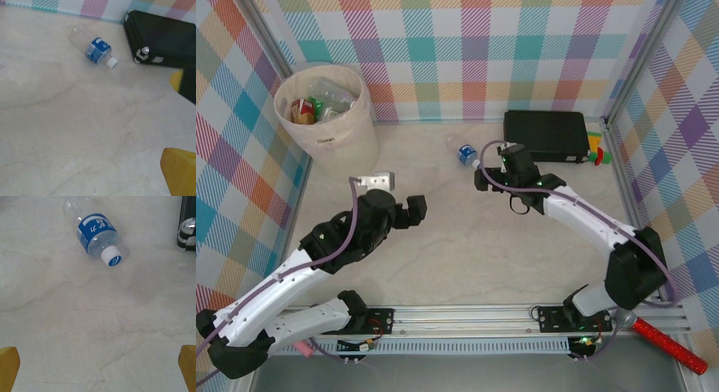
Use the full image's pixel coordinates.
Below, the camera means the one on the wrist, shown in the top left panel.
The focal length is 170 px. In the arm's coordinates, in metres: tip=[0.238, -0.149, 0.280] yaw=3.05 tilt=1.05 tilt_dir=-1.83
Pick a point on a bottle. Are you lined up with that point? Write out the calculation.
Bottle: at (95, 47)
Where the gripper would land if lowered vertically: (36, 187)
Gap right in the picture ~ 0.113 m
Gap up in the picture ~ 0.336 m
Picture right, in the arm's axes = (cos(yaw), sin(yaw)) = (cos(3.05), sin(3.05)) = (-0.996, 0.091)
Picture up, in the arm's axes = (-sin(yaw), cos(yaw)) = (-0.091, -0.996)
Move = gap right * picture right + gap up * picture up = 0.113 * (-0.996, 0.091) + 0.336 * (-0.091, -0.996) = (-0.143, -0.324) m
Target = tip + move = (0.238, -0.149) + (-0.143, -0.324) = (0.095, -0.473) m
Distance to move = sqrt((-0.143)**2 + (-0.324)**2) = 0.354 m
Lined up (within 0.02 m)? 0.354 >= 0.02, so no
